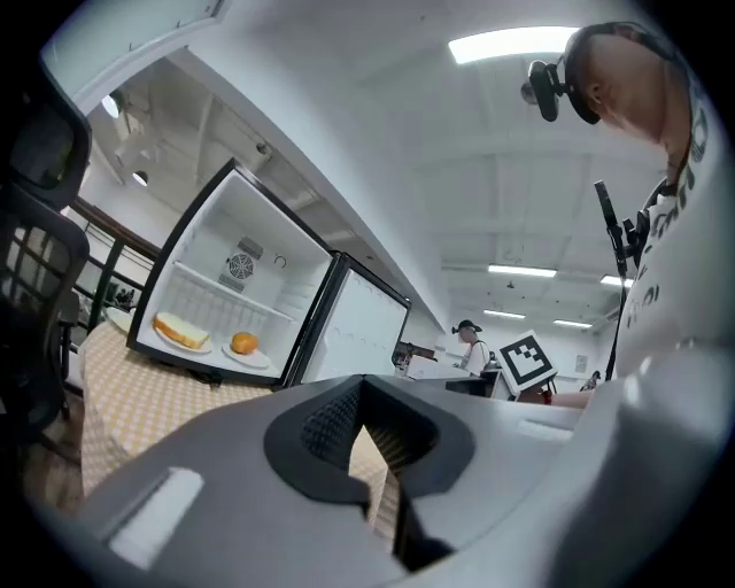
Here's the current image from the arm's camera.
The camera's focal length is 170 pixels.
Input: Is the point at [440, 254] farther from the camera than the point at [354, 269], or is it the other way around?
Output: point at [440, 254]
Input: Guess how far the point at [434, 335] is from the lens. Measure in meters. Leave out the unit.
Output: 6.23
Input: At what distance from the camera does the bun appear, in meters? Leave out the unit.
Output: 0.43
